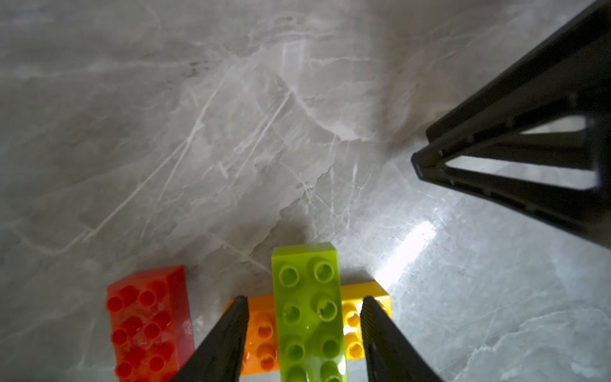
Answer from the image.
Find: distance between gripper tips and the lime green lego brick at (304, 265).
0.017 metres
